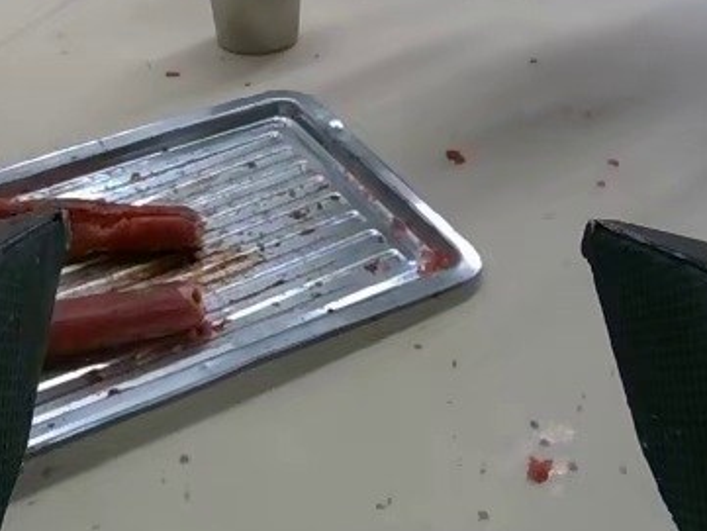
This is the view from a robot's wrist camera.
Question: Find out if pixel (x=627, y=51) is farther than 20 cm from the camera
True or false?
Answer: True.

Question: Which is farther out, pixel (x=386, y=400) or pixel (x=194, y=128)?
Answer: pixel (x=194, y=128)

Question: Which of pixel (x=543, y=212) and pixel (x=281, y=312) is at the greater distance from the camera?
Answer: pixel (x=543, y=212)

